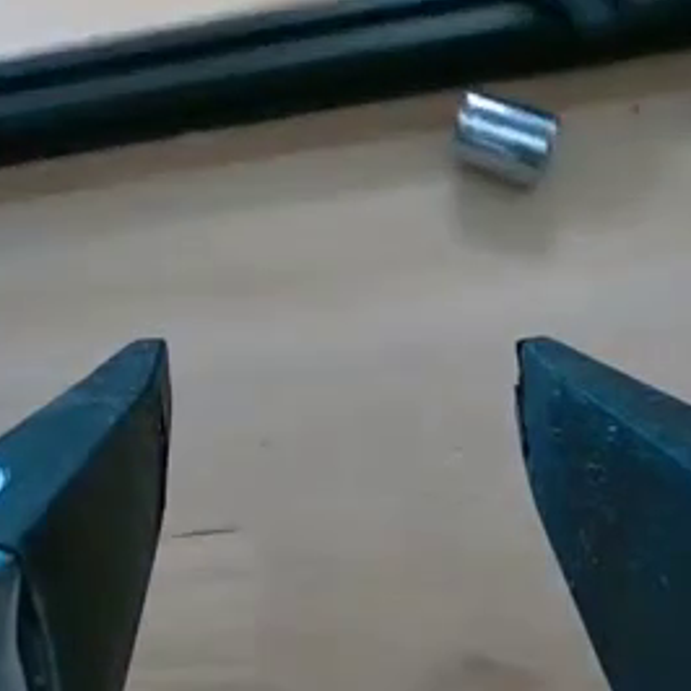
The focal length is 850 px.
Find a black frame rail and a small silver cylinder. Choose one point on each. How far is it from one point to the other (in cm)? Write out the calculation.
Black frame rail: pixel (206, 32), depth ≈ 20.8 cm
Small silver cylinder: pixel (507, 131), depth ≈ 18.8 cm
Difference across the image ≈ 7.4 cm
Depth difference = 20.8 − 18.8 = 2.0 cm
Straight-line distance = √(difference across the image² + depth difference²) = √(7.4² + 2.0²) = 7.7 cm
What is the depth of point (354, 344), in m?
0.183
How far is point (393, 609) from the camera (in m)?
0.157
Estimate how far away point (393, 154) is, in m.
0.205
